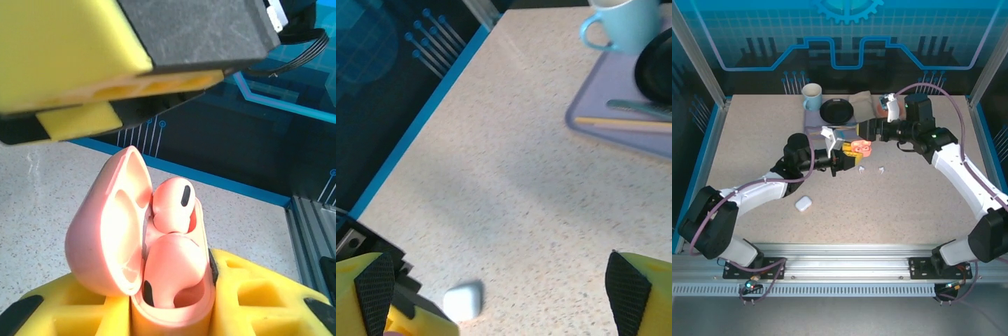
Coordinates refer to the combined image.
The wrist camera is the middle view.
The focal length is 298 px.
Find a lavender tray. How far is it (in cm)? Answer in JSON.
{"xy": [603, 92], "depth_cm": 45.7}
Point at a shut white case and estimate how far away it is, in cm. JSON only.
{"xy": [461, 302], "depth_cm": 40.9}
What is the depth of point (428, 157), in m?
0.647
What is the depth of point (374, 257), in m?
0.085
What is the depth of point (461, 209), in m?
0.518
